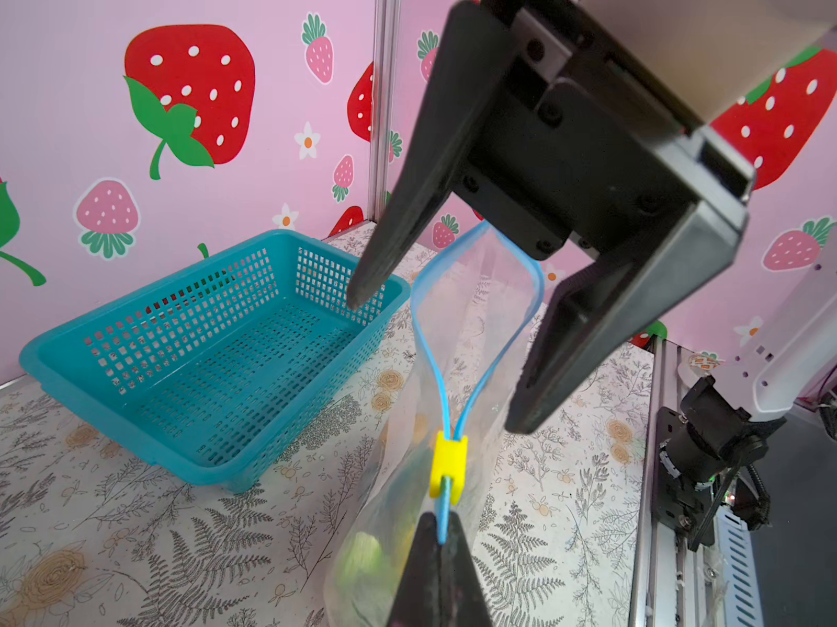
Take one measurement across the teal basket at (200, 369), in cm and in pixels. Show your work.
Physical size ≈ 36.5 cm
Opposite edges: (116, 441), (302, 235)
Size in the image = √((302 - 116)² + (441 - 235)²) = 278 px
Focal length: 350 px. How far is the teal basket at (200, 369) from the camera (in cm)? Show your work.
Distance from the camera = focal length · physical size / size in the image = 350 · 36.5 / 278 = 46.0 cm
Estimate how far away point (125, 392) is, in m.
0.422
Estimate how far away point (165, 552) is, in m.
0.331
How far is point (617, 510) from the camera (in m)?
0.445
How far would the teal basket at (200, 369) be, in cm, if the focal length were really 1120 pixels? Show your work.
Distance from the camera = focal length · physical size / size in the image = 1120 · 36.5 / 278 = 147.1 cm
